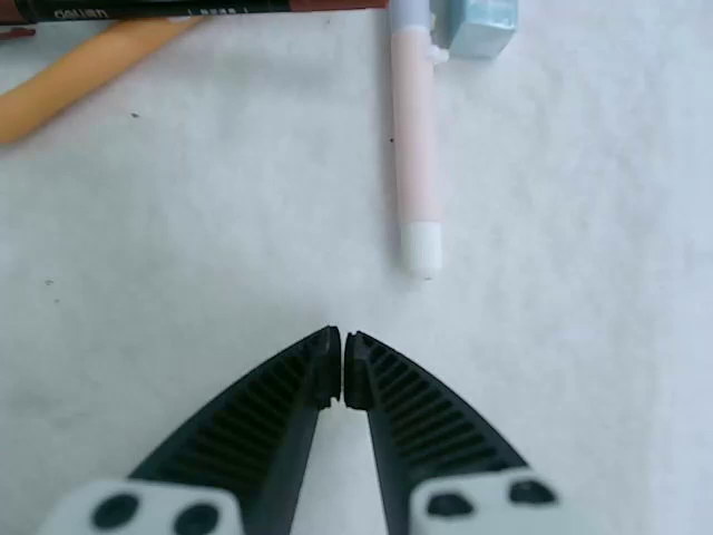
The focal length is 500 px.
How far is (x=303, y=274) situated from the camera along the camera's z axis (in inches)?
6.05

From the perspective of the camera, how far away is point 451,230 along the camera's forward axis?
6.37 inches

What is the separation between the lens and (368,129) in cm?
16.1

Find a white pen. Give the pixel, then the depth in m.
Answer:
[414,145], 0.154 m

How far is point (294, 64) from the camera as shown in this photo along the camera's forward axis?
0.528 feet

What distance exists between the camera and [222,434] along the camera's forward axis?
0.095m

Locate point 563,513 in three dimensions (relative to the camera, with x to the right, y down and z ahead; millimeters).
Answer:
(29, 36, 75)

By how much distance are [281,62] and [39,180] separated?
0.081m

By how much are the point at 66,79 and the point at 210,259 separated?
0.206 feet

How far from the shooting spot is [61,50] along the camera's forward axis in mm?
151

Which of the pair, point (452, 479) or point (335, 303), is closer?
point (452, 479)

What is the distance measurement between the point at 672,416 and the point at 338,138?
140 mm

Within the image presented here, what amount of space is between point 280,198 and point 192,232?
28 millimetres

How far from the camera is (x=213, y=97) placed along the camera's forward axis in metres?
0.157

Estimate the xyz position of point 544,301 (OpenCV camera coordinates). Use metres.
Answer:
(0.056, 0.011, 0.160)

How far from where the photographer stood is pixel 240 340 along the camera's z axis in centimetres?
15.0

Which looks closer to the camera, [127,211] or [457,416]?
[457,416]

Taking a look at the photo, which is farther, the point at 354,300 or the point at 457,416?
the point at 354,300
